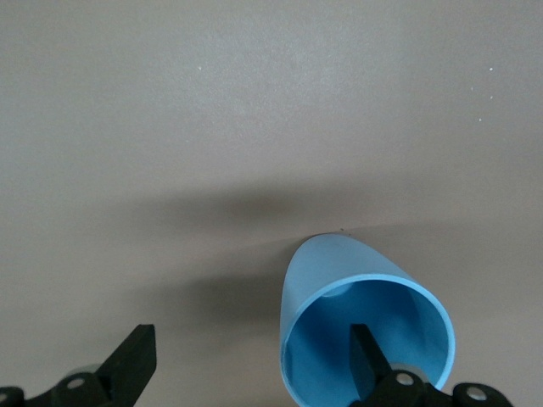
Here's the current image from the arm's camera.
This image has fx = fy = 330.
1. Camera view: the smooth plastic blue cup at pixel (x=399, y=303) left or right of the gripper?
right
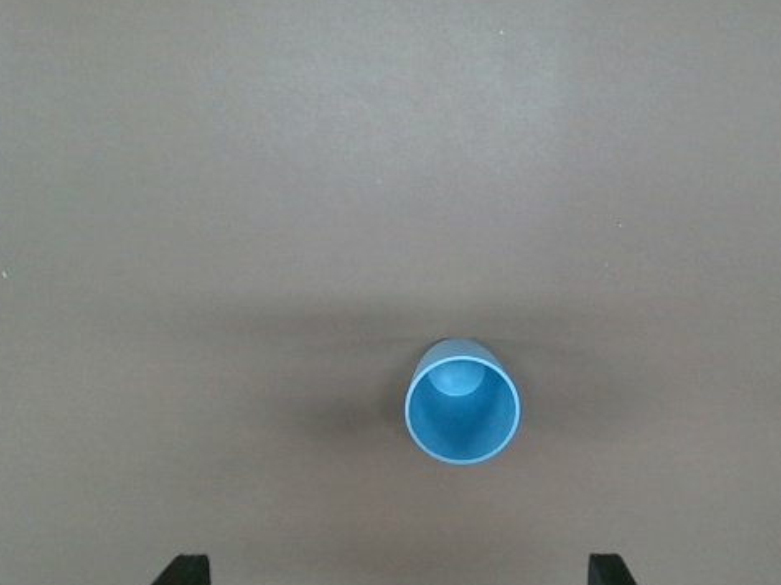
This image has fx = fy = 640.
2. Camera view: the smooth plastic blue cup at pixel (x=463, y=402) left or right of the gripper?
right
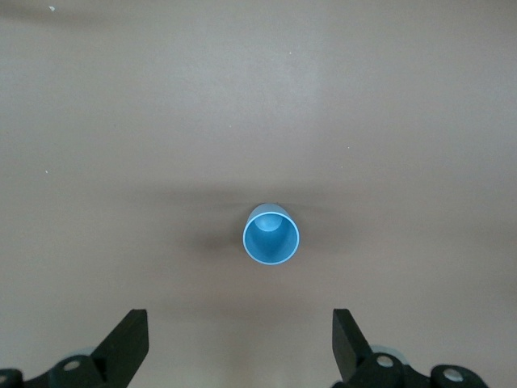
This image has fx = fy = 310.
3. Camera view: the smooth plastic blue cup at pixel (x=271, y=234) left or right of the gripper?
right
